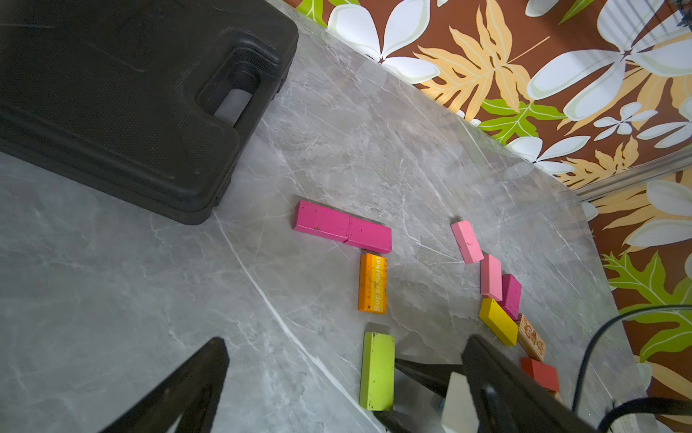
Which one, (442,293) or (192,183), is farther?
(442,293)

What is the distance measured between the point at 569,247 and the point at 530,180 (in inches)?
6.52

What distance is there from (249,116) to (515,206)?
1.735ft

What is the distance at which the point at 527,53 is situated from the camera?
17.15 inches

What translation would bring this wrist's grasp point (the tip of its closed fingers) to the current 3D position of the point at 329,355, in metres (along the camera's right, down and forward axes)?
(-0.014, 0.077, 0.137)

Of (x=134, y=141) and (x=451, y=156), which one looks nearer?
(x=134, y=141)

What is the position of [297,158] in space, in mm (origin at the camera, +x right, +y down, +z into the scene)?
(-56, -62, 290)

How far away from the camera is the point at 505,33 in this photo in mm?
413

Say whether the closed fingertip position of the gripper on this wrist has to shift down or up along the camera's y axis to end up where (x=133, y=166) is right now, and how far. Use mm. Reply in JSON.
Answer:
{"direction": "up", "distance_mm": 79}

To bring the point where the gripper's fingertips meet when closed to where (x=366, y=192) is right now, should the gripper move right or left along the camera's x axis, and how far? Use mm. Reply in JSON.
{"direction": "right", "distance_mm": 29}

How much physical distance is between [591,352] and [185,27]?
0.76 m

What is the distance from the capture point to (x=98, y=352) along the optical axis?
16.3 centimetres

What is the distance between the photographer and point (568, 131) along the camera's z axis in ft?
1.85

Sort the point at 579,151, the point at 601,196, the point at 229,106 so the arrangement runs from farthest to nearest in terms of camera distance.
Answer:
the point at 601,196
the point at 579,151
the point at 229,106

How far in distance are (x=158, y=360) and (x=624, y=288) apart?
95.3cm

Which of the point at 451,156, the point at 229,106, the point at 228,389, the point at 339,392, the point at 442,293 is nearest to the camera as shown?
the point at 228,389

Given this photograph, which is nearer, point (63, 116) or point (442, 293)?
point (63, 116)

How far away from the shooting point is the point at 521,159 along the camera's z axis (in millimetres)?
592

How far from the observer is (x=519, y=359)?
355 millimetres

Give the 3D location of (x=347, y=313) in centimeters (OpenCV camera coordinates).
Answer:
(0.4, 9.8, 25.5)

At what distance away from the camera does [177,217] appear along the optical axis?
0.627 feet

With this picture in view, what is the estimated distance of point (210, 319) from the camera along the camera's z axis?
19.8cm

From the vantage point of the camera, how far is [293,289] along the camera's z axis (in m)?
0.24

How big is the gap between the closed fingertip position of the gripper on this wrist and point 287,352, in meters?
0.15

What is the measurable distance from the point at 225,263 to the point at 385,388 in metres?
0.19

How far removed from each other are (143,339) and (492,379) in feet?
0.72

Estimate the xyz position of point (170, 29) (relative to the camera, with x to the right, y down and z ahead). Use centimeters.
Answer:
(-14.0, -13.9, 19.5)
